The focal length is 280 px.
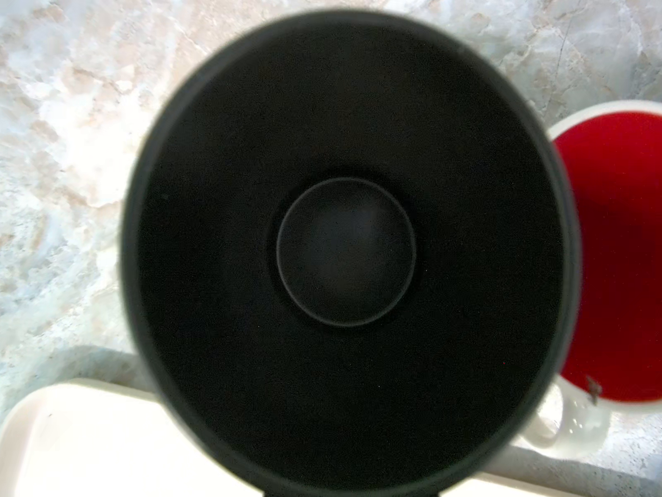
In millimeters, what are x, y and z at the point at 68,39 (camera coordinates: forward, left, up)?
(170, 151, 113)

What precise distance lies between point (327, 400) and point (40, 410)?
0.17 metres

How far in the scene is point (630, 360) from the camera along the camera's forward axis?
8.5 cm

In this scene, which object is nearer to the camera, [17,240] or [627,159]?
[627,159]

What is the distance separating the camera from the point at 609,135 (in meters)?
0.08

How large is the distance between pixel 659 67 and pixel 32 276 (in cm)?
38.2

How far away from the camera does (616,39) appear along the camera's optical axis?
0.15 m

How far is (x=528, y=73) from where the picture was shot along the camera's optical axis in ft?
0.52

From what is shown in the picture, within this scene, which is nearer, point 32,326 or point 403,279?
point 403,279

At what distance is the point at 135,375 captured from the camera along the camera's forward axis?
0.16 m

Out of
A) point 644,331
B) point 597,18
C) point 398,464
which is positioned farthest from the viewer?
point 597,18

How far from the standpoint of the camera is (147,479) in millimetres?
159

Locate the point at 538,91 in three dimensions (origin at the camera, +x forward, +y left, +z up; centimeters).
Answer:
(15.7, -12.3, 8.7)

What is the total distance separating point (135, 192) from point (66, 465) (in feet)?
0.62

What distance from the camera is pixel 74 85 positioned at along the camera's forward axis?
6.66 inches

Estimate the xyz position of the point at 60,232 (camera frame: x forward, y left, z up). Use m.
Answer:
(0.168, 0.152, 0.009)

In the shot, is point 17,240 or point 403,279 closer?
point 403,279

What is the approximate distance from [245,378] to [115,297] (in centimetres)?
12.6

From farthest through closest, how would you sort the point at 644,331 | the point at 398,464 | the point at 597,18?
the point at 597,18 → the point at 644,331 → the point at 398,464

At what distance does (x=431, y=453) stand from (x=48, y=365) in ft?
0.68

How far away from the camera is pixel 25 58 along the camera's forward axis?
0.560 ft

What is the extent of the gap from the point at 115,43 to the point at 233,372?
0.637 feet

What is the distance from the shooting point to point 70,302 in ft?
0.55
